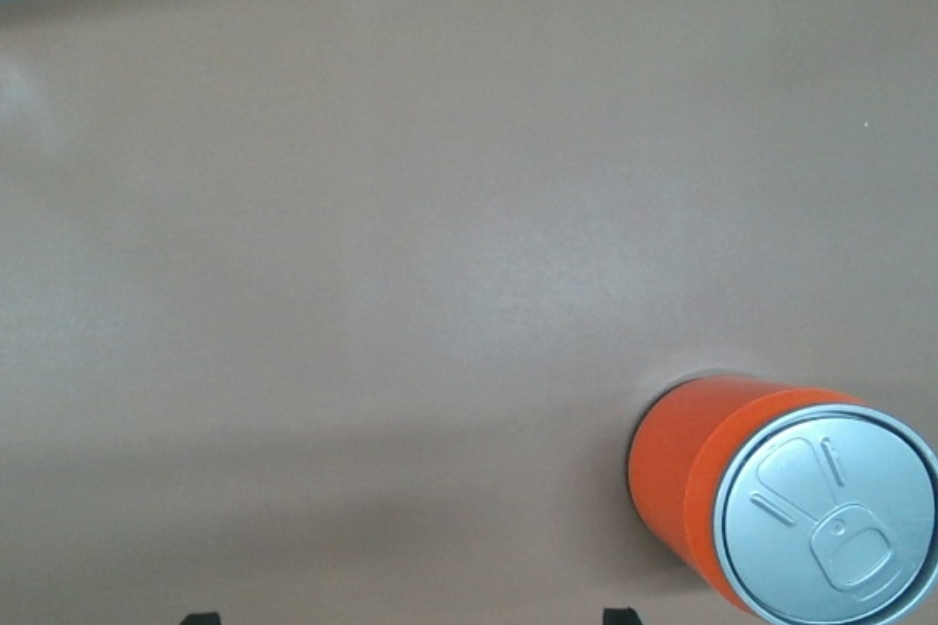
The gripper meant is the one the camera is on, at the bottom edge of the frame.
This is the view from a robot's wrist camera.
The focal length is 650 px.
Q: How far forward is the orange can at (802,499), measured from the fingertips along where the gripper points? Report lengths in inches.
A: 10.7in.
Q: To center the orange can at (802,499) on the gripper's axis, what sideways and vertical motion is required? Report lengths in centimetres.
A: Right: 25.2cm and down: 5.1cm.
